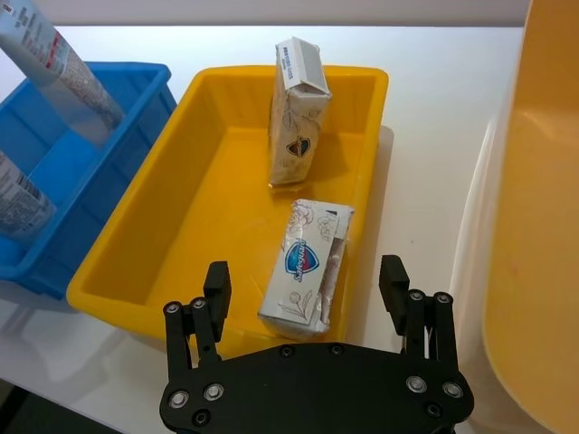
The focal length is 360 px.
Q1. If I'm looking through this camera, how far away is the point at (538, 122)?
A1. Close to 32.6 cm.

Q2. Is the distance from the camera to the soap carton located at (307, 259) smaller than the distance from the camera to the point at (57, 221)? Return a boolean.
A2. true

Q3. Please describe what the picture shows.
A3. A black two-fingered gripper is positioned over a yellow bin holding two small packages, with a blue bin containing plastic-wrapped items to the left and part of an orange-yellow container to the right, all on a white surface.

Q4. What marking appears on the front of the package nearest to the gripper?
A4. It bears a blue and red shield-shaped logo.

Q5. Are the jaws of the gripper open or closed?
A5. The jaws of the gripper are open.

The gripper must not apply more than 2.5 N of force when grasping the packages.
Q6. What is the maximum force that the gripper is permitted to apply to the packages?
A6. 2.5 N

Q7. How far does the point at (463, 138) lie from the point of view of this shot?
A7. Close to 33.9 cm.

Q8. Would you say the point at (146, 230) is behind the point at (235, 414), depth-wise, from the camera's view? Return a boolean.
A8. true

